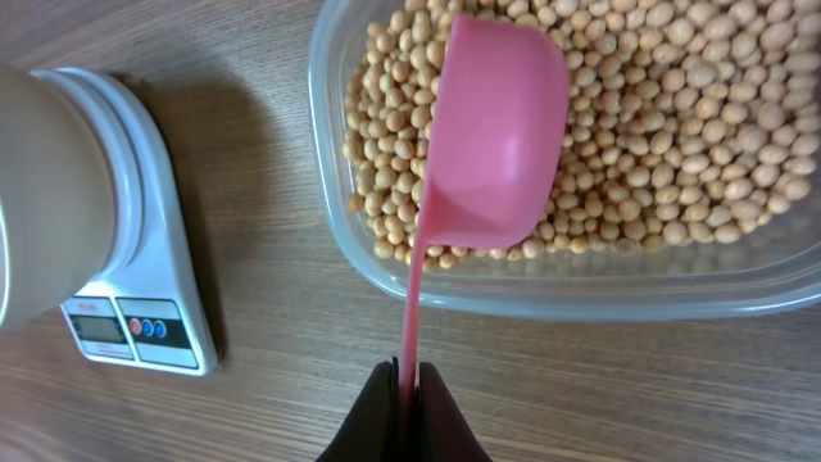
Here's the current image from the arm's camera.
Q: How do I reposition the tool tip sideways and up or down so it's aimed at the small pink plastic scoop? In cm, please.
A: 2.4 to the right, 4.8 up
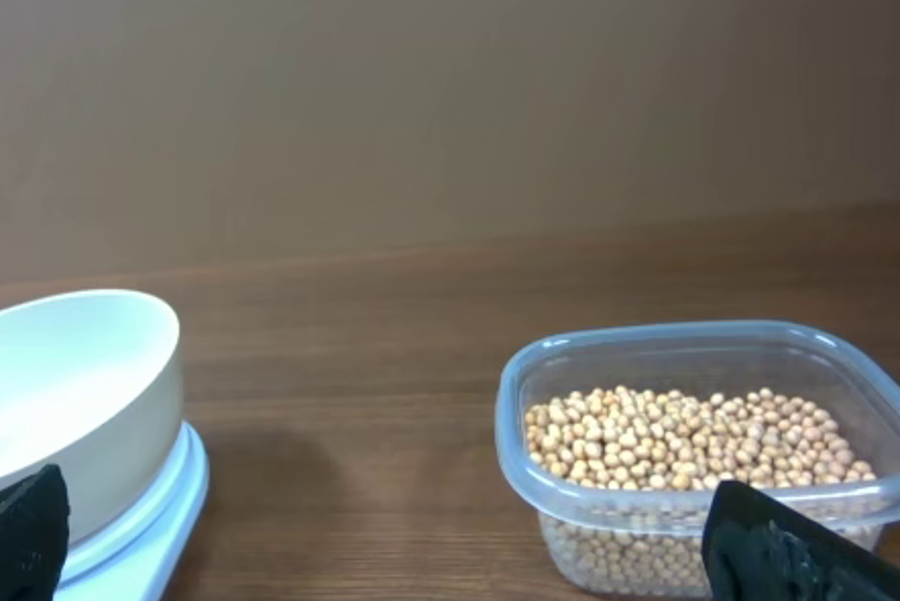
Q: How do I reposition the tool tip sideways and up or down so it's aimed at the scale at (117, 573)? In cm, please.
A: 12.5 to the left, 18.0 down
